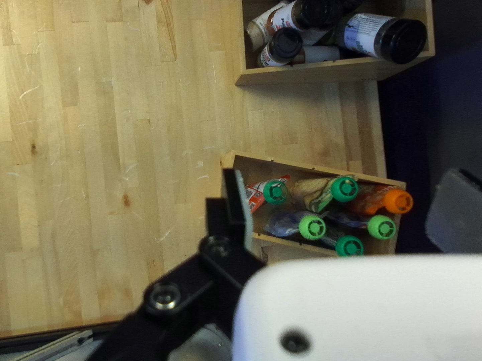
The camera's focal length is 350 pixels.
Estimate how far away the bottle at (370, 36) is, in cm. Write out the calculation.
True span ≈ 13.1 cm
Edge pixels: (335, 32), (425, 44)
Apparent span = √((425 - 335)² + (44 - 32)²) = 91 px
Depth = focal length × true span / apparent span = 350 × 13.1 / 91 = 50.4 cm
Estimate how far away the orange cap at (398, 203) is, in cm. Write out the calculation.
True span ≈ 3.2 cm
Edge pixels: (398, 189), (398, 213)
Apparent span = 213 - 189 = 24 px
Depth = focal length × true span / apparent span = 350 × 3.2 / 24 = 46.7 cm
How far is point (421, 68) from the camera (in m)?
0.730
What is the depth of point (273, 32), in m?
0.540
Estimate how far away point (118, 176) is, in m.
0.589
